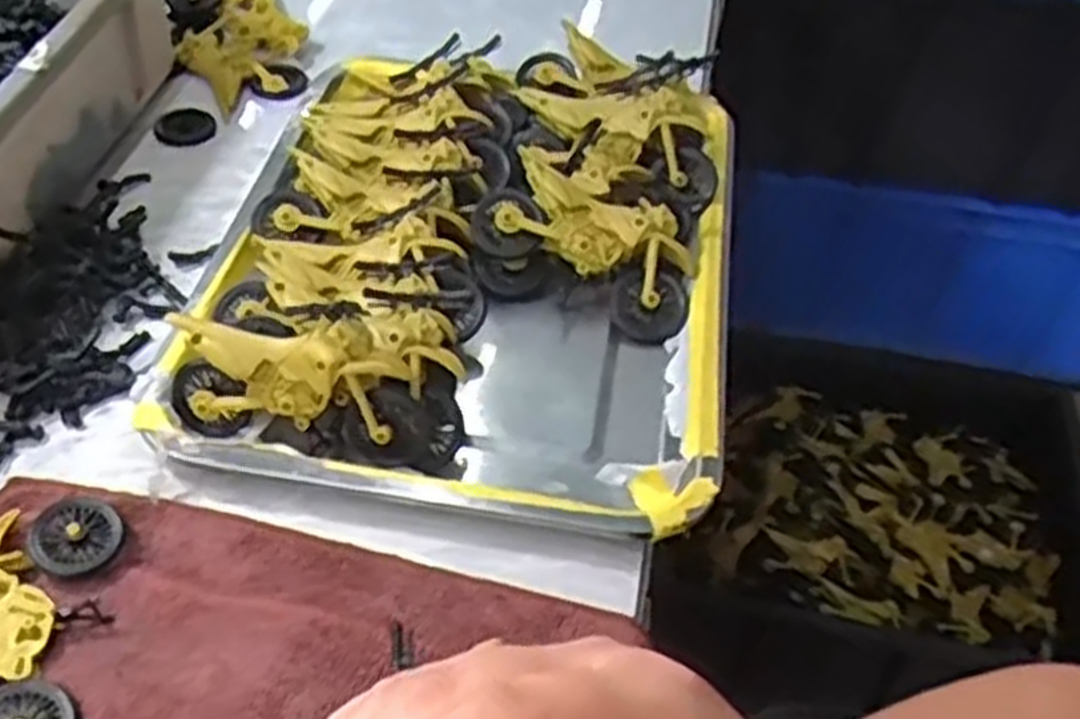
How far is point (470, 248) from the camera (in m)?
0.525
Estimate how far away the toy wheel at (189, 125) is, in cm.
67.1
